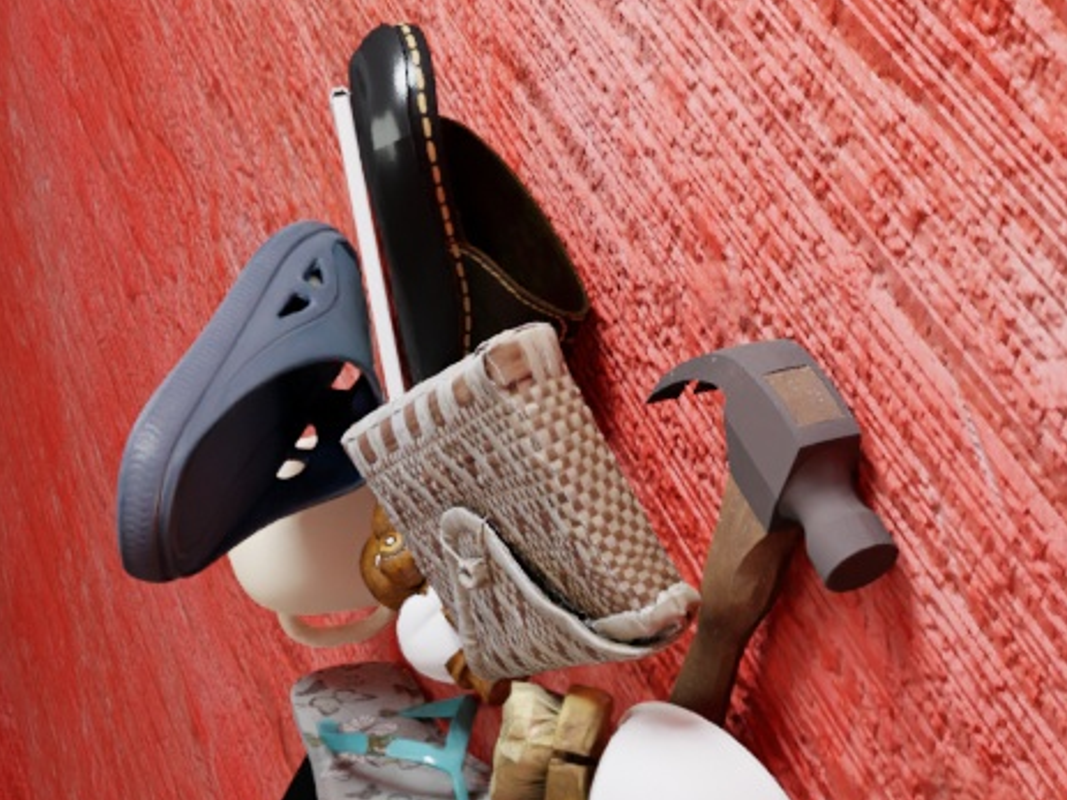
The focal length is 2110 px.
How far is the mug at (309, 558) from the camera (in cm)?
115.8
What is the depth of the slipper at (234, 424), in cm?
100.3
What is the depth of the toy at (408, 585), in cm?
103.0
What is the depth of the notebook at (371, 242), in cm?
101.7
